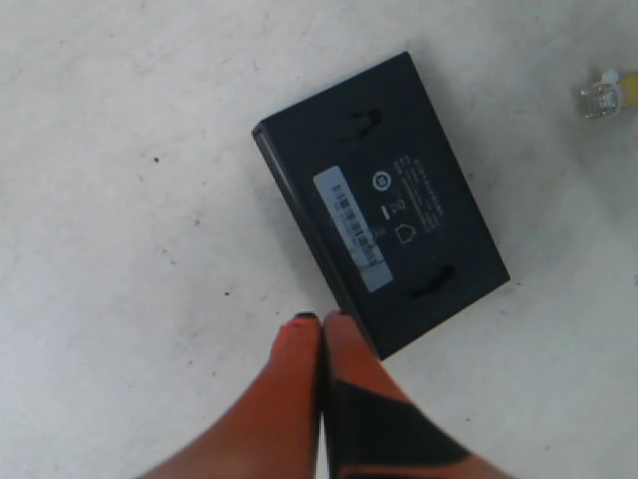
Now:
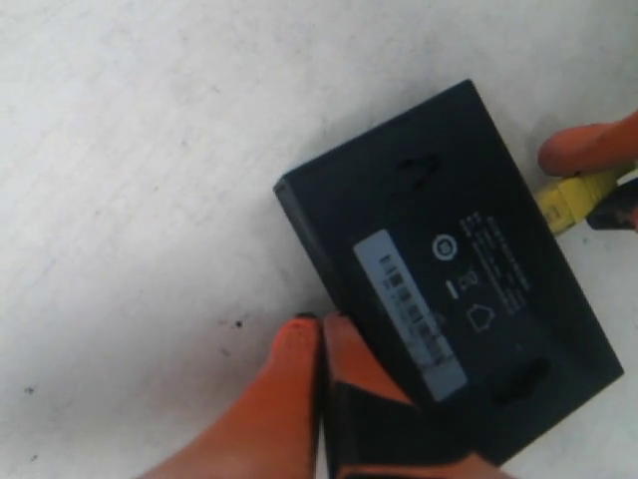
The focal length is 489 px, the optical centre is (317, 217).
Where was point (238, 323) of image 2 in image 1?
[156, 159]
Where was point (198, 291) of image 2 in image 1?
[130, 126]
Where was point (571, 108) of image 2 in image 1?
[494, 65]
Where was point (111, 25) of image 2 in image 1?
out of view
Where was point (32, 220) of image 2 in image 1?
[13, 35]
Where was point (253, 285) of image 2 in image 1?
[175, 134]
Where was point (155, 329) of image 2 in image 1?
[89, 144]
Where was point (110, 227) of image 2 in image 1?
[70, 56]
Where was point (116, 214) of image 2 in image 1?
[77, 47]
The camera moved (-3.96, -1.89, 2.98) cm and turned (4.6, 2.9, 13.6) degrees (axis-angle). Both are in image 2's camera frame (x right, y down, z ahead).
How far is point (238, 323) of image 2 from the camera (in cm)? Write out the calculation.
Same point in image 1: (156, 159)
Lens distortion: small
Without the rotation = (156, 159) rotated by (-4.6, -2.9, -13.6) degrees = (124, 240)
Disparity in x = 124 - 238 = -114 px
Pixels from centre = 124 - 317 = -193 px
Depth = (focal length * move right - pixels from centre * move ahead) / disparity = (489 * (-3.96) - (-193) * 2.98) / (-114) = (-1936.44 - (-575.14)) / (-114) = -1361.3 / (-114) = 11.9 cm
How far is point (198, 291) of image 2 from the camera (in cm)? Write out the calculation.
Same point in image 1: (130, 126)
Lens distortion: small
Without the rotation = (130, 126) rotated by (-4.6, -2.9, -13.6) degrees = (91, 214)
Disparity in x = 91 - 198 = -107 px
Pixels from centre = 91 - 317 = -226 px
Depth = (focal length * move right - pixels from centre * move ahead) / disparity = (489 * (-3.96) - (-226) * 2.98) / (-107) = (-1936.44 - (-673.48)) / (-107) = -1262.96 / (-107) = 11.8 cm
